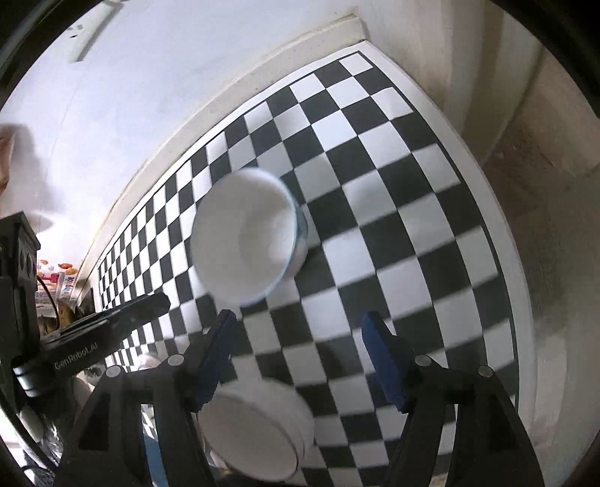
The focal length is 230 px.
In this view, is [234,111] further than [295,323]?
Yes

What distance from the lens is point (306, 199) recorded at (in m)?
0.237

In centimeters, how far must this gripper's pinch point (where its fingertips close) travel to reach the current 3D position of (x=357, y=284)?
9.5

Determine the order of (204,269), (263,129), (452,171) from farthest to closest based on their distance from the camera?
1. (263,129)
2. (204,269)
3. (452,171)

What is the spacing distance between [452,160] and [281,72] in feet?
0.846

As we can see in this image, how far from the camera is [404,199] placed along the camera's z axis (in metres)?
0.197

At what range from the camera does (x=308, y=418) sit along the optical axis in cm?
20.2

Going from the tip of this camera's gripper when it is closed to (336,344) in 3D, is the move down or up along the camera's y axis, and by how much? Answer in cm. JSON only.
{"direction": "down", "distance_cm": 4.9}

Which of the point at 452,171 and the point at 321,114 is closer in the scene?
the point at 452,171

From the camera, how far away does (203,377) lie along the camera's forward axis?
0.070 meters

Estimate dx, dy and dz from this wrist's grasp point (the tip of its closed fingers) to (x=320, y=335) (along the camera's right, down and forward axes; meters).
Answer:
(0.015, 0.042, 0.092)

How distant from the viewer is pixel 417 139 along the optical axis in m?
0.191

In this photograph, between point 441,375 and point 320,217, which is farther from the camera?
point 320,217

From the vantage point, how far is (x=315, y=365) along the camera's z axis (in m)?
0.221

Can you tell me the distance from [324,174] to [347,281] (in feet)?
0.364

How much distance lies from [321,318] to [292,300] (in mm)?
36

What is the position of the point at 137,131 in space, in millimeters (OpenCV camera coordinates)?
(-267, -199, 263)

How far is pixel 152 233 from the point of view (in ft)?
1.194

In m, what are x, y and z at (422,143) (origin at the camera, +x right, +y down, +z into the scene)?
(0.116, -0.110, 0.190)

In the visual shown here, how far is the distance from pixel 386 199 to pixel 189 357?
0.198 meters

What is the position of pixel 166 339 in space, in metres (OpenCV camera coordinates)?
(-0.233, 0.142, 0.329)

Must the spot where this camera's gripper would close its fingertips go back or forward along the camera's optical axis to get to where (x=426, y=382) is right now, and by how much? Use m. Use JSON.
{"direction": "back", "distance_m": 0.067}

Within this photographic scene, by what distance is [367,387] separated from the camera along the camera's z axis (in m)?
0.197

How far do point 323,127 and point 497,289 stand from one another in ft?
0.805

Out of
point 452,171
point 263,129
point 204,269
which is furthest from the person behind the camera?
point 263,129

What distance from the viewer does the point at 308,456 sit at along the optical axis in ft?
0.690

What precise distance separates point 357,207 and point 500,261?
14.8cm
